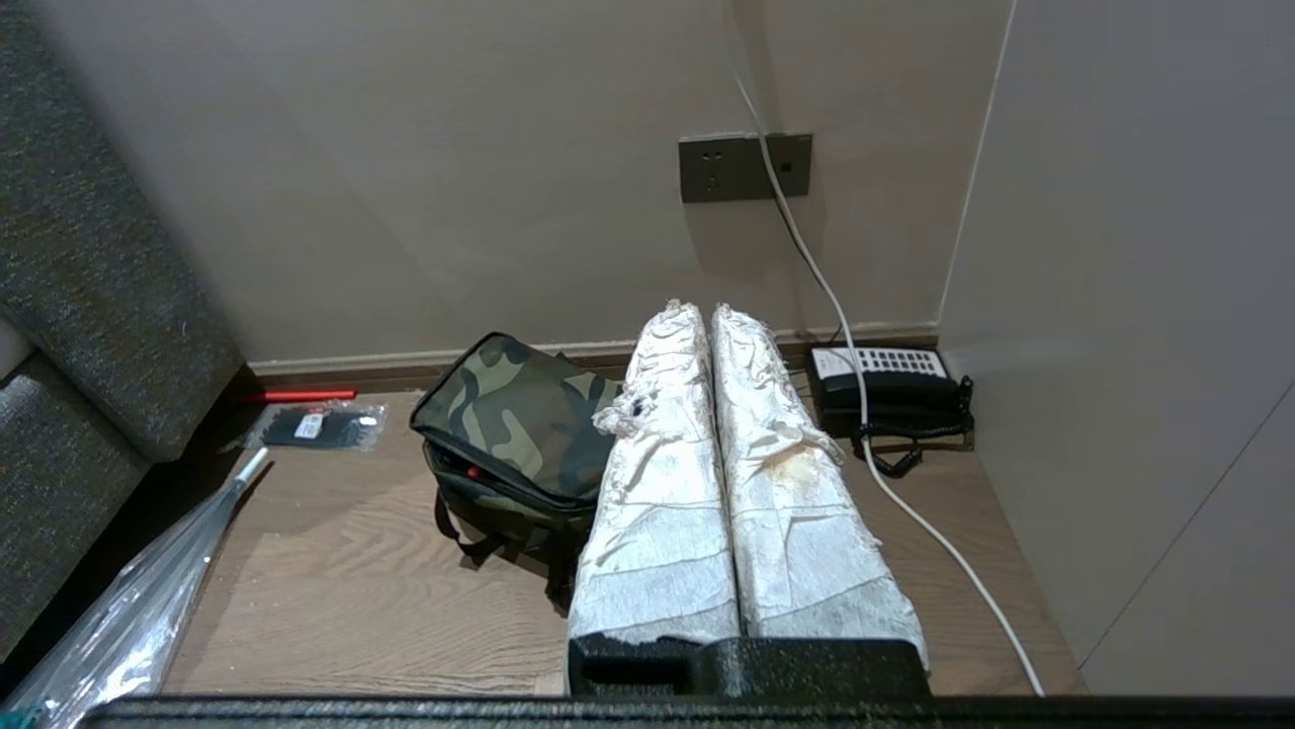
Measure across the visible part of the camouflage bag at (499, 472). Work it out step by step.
Actual size: about 29.9 cm
Endpoints: (473, 560), (536, 349)
Apparent size = sqrt((536 - 473)^2 + (560 - 349)^2) = 220 px
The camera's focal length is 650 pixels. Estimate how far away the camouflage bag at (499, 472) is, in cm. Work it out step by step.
Distance = focal length * actual size / apparent size = 650 * 29.9 / 220 = 88.3 cm
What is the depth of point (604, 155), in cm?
87.1
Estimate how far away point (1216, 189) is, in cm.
49.2
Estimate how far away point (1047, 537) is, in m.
0.763
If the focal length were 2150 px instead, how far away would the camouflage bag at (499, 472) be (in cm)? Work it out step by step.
Distance = focal length * actual size / apparent size = 2150 * 29.9 / 220 = 292.2 cm
